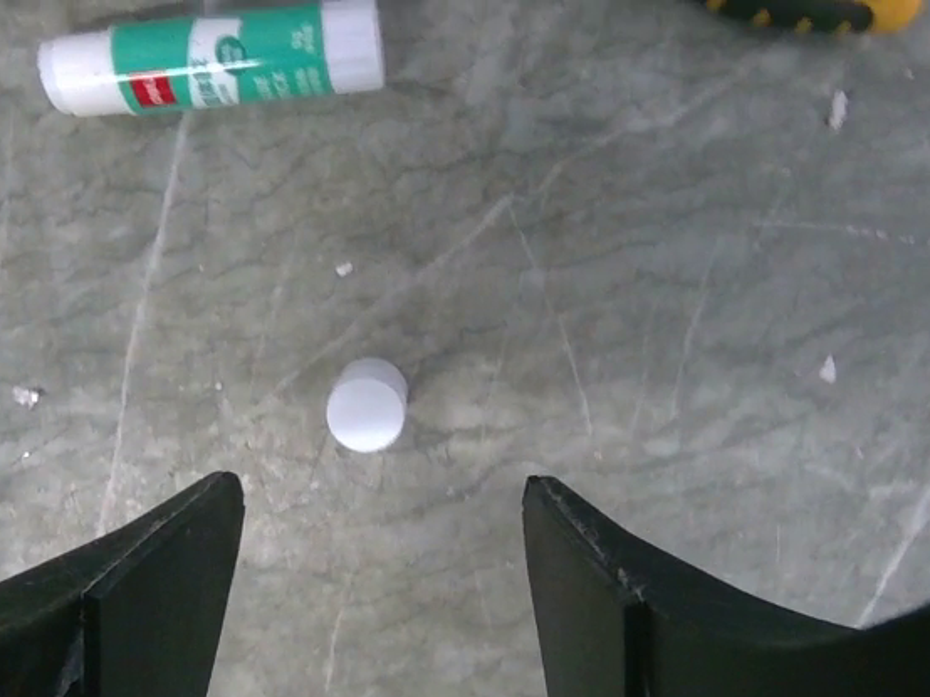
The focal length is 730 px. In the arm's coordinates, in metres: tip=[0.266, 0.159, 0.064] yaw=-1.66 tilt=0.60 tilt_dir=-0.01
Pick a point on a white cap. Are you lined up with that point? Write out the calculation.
White cap: pixel (365, 398)
Spot straight below the gripper: (397, 434)
Error right in the picture ≈ -0.008 m
Error up in the picture ≈ 0.009 m
Picture right, in the arm's axes = (cos(yaw), sin(yaw)) = (cos(-1.66), sin(-1.66)) = (-0.089, -0.996)
Picture up, in the arm's axes = (-sin(yaw), cos(yaw)) = (0.996, -0.089)
Move = error right × picture right + error up × picture up = -0.008 × (-0.089, -0.996) + 0.009 × (0.996, -0.089) = (0.010, 0.007) m
Target = tip + move = (0.266, 0.159) + (0.010, 0.007) = (0.276, 0.166) m
Distance to move = √(0.010² + 0.007²) = 0.012 m
Lined up (within 0.02 m)? 0.012 < 0.02, so yes
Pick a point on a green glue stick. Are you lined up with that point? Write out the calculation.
Green glue stick: pixel (301, 51)
Spot straight below the gripper: (397, 434)
Error right in the picture ≈ -0.020 m
Error up in the picture ≈ 0.089 m
Picture right, in the arm's axes = (cos(yaw), sin(yaw)) = (cos(-1.66), sin(-1.66)) = (-0.089, -0.996)
Picture up, in the arm's axes = (-sin(yaw), cos(yaw)) = (0.996, -0.089)
Move = error right × picture right + error up × picture up = -0.020 × (-0.089, -0.996) + 0.089 × (0.996, -0.089) = (0.090, 0.012) m
Target = tip + move = (0.266, 0.159) + (0.090, 0.012) = (0.356, 0.171) m
Distance to move = √(0.090² + 0.012²) = 0.091 m
Lined up (within 0.02 m)? 0.091 ≥ 0.02, so no
